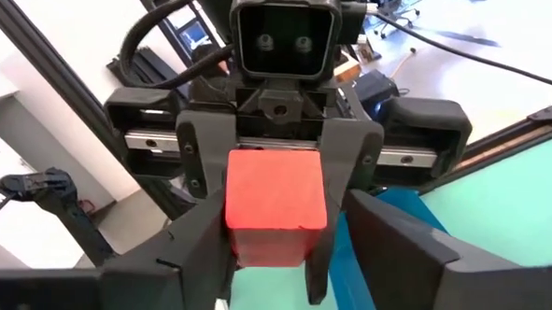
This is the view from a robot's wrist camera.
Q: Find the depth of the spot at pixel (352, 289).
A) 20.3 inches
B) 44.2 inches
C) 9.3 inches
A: A
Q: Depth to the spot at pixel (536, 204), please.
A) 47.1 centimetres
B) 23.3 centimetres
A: A
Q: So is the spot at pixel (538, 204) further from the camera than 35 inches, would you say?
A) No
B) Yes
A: A
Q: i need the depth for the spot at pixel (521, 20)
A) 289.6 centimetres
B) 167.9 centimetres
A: A
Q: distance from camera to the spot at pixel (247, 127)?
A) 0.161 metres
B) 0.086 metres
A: A
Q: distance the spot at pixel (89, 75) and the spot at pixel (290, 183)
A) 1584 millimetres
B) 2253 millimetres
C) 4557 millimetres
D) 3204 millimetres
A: C
